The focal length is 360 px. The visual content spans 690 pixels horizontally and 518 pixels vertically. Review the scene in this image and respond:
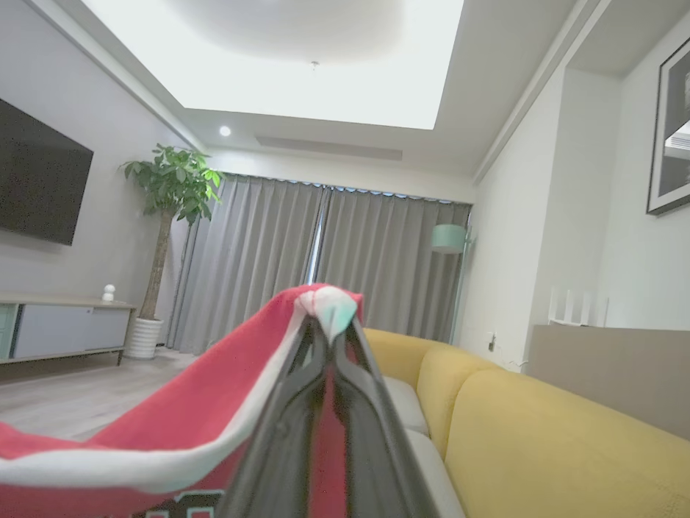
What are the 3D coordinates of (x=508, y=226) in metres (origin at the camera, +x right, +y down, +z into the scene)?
(1.021, -0.197, 2.343)

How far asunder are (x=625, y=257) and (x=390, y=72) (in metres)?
1.86

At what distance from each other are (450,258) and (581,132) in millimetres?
1984

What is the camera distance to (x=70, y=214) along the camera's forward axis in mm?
2436

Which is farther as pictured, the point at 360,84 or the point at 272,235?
the point at 272,235

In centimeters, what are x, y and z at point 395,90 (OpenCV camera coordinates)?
(36.5, -121.8, 275.9)

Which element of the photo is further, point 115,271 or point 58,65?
point 115,271

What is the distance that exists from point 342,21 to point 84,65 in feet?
6.03

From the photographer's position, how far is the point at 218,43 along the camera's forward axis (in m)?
2.56

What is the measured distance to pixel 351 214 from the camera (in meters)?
3.88

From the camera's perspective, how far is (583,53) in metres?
1.75

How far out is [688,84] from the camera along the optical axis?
1315 mm

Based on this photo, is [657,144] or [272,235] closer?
[657,144]

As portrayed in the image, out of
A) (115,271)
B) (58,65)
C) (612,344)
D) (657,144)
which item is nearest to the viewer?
(612,344)

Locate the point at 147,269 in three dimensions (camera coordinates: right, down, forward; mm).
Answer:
(-1891, 99, 3365)

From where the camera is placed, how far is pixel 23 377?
6.591 ft

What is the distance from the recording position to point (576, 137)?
1809 mm

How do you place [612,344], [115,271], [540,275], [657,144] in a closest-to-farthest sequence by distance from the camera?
[612,344]
[657,144]
[540,275]
[115,271]

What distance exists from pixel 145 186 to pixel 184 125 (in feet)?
2.99

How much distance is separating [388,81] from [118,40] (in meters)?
1.94

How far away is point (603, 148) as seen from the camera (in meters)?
1.78

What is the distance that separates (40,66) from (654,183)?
10.875ft

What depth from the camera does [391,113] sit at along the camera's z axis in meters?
3.02
